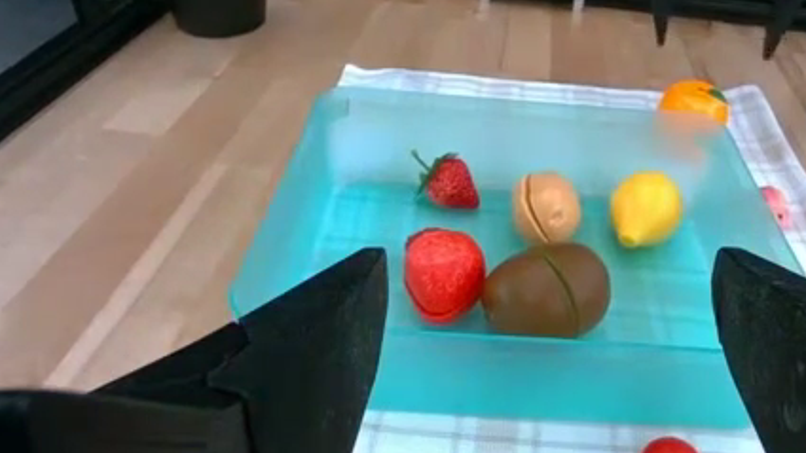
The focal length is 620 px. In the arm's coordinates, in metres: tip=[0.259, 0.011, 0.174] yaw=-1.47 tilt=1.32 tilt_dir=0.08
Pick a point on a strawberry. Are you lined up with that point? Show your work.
Strawberry: at (446, 179)
Going straight down, the gripper lands: below the image
Gap right in the image ≈ -0.021 m
Gap up in the image ≈ 0.236 m
Image right, in the arm's axes = (cos(yaw), sin(yaw)) = (cos(-1.47), sin(-1.47)) = (0.101, -0.995)
Image up, in the arm's axes = (-sin(yaw), cos(yaw)) = (0.995, 0.101)
Move = gap right · image right + gap up · image up = -0.021 · (0.101, -0.995) + 0.236 · (0.995, 0.101) = (0.233, 0.045) m
Goal = tip + move = (0.259, 0.011) + (0.233, 0.045) = (0.492, 0.056) m
Distance to move = √(0.233² + 0.045²) = 0.237 m
Lined up (within 0.02 m)? 0.237 ≥ 0.02, so no
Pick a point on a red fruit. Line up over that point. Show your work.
Red fruit: at (446, 260)
Going straight down, the gripper lands: below the image
Gap right in the image ≈ -0.017 m
Gap up in the image ≈ 0.148 m
Image right, in the arm's axes = (cos(yaw), sin(yaw)) = (cos(-1.47), sin(-1.47)) = (0.101, -0.995)
Image up, in the arm's axes = (-sin(yaw), cos(yaw)) = (0.995, 0.101)
Move = gap right · image right + gap up · image up = -0.017 · (0.101, -0.995) + 0.148 · (0.995, 0.101) = (0.146, 0.032) m
Goal = tip + move = (0.259, 0.011) + (0.146, 0.032) = (0.405, 0.043) m
Distance to move = √(0.146² + 0.032²) = 0.149 m
Lined up before the move (within 0.02 m)? 0.149 ≥ 0.02, so no
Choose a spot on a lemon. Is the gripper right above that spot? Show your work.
Lemon: at (647, 201)
Going straight down, the gripper lands: below the image
Gap right in the image ≈ 0.099 m
Gap up in the image ≈ 0.213 m
Image right, in the arm's axes = (cos(yaw), sin(yaw)) = (cos(-1.47), sin(-1.47)) = (0.101, -0.995)
Image up, in the arm's axes = (-sin(yaw), cos(yaw)) = (0.995, 0.101)
Move = gap right · image right + gap up · image up = 0.099 · (0.101, -0.995) + 0.213 · (0.995, 0.101) = (0.222, -0.077) m
Goal = tip + move = (0.259, 0.011) + (0.222, -0.077) = (0.481, -0.066) m
Distance to move = √(0.222² + (-0.077)²) = 0.235 m
Lined up (within 0.02 m)? 0.235 ≥ 0.02, so no
